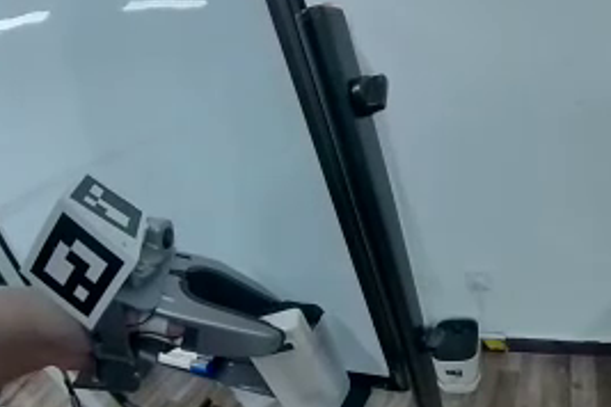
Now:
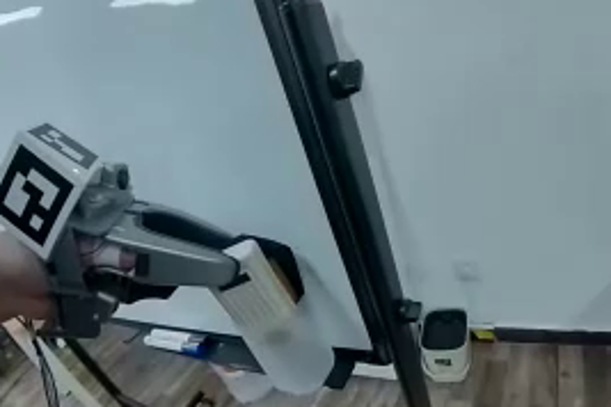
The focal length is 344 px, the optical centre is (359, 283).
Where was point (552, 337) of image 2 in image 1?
[564, 347]
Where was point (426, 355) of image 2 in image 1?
[439, 369]
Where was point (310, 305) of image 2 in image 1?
[328, 337]
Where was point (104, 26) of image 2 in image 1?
[111, 30]
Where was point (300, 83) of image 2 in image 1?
[319, 99]
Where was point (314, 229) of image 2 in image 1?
[331, 253]
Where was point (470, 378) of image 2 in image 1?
[481, 389]
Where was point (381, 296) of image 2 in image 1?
[400, 322]
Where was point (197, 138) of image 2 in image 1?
[207, 154]
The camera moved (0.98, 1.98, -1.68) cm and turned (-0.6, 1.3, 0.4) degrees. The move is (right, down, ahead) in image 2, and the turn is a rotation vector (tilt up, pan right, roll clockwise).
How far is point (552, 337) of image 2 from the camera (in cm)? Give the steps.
Same point in image 1: (564, 347)
Lens distortion: too large to triangulate
Depth ≈ 126.8 cm
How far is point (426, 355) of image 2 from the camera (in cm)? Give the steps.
Same point in image 1: (439, 369)
Lens distortion: small
With the camera's turn undone = (439, 369) rotated by (0.6, -1.3, -0.4) degrees = (431, 364)
Shift in y = 364 - 355 = 9 px, too small to triangulate
Depth ≈ 125.6 cm
